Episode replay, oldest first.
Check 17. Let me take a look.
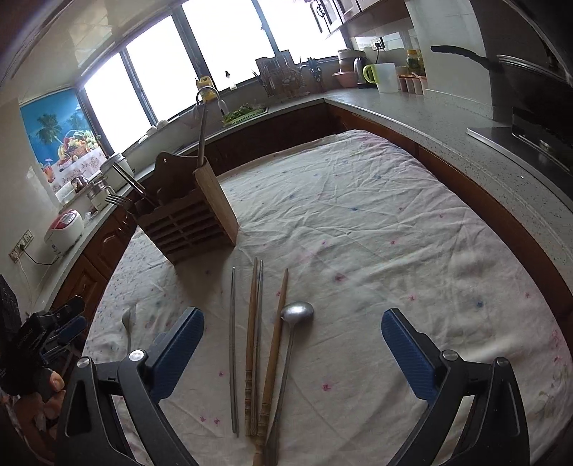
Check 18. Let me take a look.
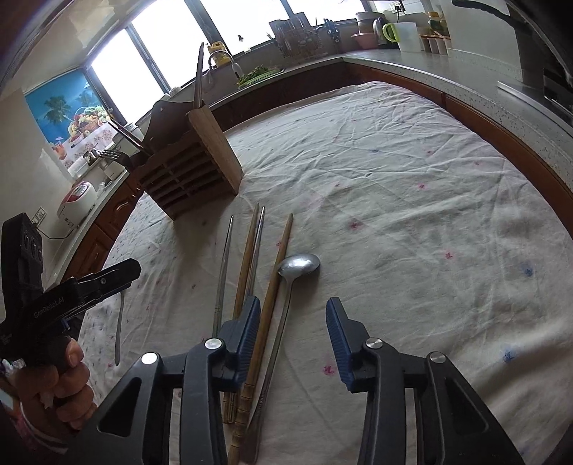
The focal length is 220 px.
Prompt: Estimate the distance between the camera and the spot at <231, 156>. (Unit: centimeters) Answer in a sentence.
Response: The distance from the camera to the spot at <231, 156> is 31.6 cm.

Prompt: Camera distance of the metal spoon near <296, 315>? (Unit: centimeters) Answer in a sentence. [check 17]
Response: The scene depth at the metal spoon near <296, 315> is 22.7 cm.

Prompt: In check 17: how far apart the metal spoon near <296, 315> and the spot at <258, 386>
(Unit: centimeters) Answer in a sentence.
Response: Going straight from the metal spoon near <296, 315> to the spot at <258, 386> covers 8.5 cm.

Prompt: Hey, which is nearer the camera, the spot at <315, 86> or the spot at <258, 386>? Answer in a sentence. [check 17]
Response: In the comparison between the spot at <315, 86> and the spot at <258, 386>, the closer to the camera is the spot at <258, 386>.

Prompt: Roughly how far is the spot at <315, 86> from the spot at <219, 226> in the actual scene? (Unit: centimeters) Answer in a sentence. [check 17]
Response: The distance of the spot at <315, 86> from the spot at <219, 226> is about 156.6 cm.

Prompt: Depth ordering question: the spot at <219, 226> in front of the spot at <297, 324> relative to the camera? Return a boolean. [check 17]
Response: false

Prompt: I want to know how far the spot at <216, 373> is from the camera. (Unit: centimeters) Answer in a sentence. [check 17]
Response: The camera sees the spot at <216, 373> at a depth of 20.6 cm.

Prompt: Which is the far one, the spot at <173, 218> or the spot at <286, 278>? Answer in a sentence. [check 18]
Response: When the spot at <173, 218> and the spot at <286, 278> are compared by camera distance, the farther is the spot at <173, 218>.

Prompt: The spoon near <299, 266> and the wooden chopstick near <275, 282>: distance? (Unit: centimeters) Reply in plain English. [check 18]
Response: Straight-line distance, the spoon near <299, 266> to the wooden chopstick near <275, 282>: 2.5 cm.

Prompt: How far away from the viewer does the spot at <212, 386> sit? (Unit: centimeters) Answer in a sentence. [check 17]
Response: Measured from the camera, the spot at <212, 386> is 19.5 cm away.

